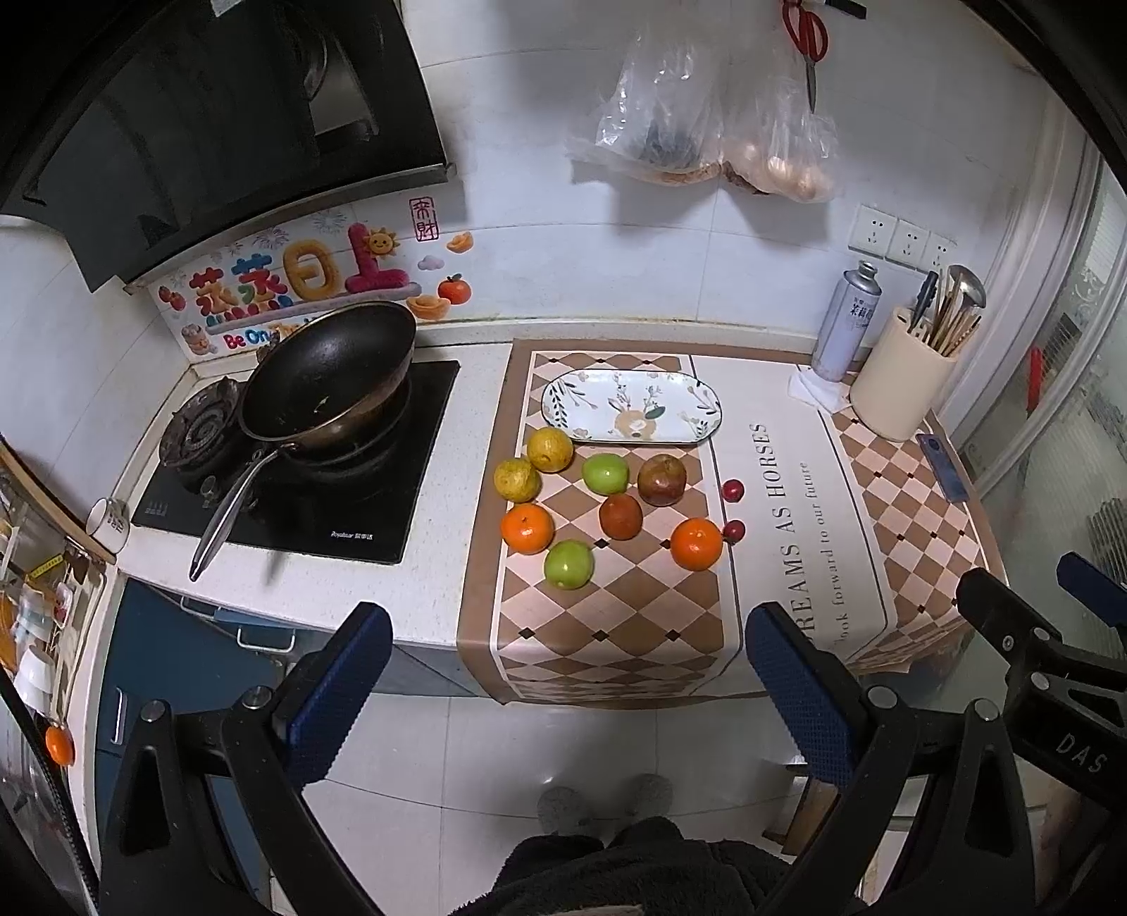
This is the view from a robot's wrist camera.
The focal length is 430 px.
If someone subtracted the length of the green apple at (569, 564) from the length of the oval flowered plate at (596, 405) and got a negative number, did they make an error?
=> Yes
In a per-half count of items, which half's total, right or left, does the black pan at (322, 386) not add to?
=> Right
